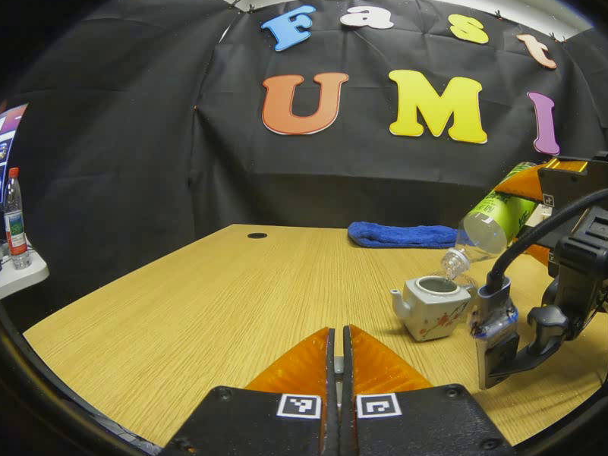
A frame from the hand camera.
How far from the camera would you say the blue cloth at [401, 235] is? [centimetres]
54.4cm

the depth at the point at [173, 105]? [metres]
0.659m

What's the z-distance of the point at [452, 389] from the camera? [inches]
2.2in

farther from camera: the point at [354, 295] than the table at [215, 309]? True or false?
True

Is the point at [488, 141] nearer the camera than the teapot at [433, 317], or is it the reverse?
The teapot at [433, 317]

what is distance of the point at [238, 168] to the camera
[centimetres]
77.0cm

